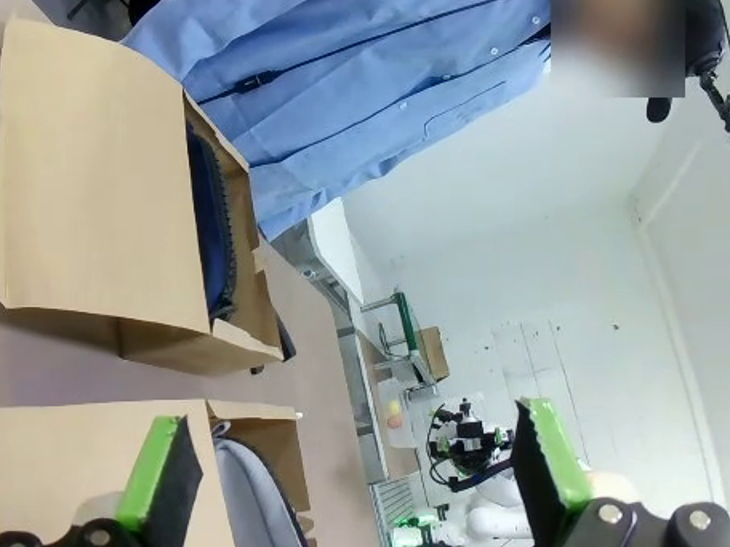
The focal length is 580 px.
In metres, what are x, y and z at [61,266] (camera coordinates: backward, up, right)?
(-0.318, 0.004, -0.182)

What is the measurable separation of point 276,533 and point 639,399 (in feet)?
13.107

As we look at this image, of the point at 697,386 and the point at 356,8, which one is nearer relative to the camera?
the point at 356,8

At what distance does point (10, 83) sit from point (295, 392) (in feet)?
2.164

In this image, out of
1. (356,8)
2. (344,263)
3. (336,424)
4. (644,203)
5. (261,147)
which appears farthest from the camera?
(644,203)

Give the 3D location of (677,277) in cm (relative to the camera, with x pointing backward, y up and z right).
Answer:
(-389.9, -3.9, 232.6)

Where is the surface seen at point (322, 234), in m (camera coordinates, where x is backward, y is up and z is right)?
(-1.656, 0.112, -0.121)

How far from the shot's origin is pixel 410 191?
396.5cm

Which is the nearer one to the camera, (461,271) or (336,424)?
(336,424)

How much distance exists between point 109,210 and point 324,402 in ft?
2.400

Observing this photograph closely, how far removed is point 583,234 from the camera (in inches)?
170.51

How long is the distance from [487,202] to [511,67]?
3.478m

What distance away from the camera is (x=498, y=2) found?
0.667 m

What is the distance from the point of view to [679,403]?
12.205 feet

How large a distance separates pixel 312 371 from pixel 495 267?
11.422 ft

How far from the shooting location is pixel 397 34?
67.2cm

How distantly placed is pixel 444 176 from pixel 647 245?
1.782 m

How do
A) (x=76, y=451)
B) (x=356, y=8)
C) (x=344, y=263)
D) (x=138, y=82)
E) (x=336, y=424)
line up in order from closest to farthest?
(x=76, y=451) < (x=138, y=82) < (x=356, y=8) < (x=336, y=424) < (x=344, y=263)

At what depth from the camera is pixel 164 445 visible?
4.68 inches

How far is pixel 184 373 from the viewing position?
1.803 feet

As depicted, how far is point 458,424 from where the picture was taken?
107.1 centimetres

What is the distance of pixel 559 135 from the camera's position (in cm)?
363.1

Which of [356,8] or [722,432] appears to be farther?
[722,432]
